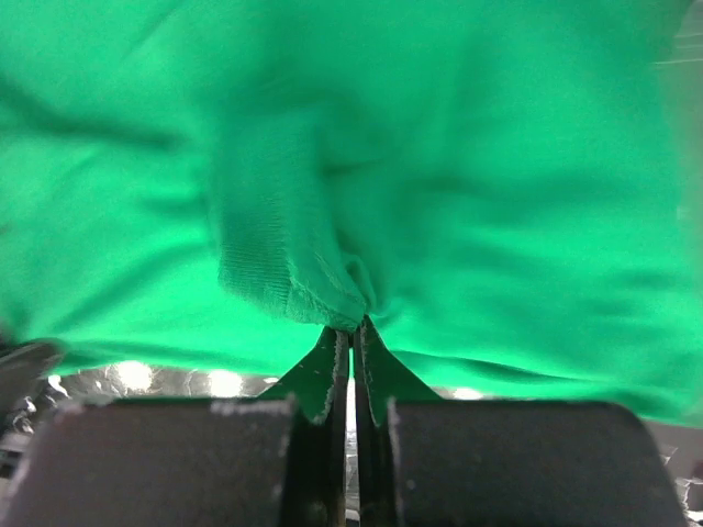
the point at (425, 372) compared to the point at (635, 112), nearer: point at (635, 112)
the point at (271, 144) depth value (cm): 15
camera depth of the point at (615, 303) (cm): 19
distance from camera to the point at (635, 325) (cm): 19
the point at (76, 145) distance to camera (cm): 17
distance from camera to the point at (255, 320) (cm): 20
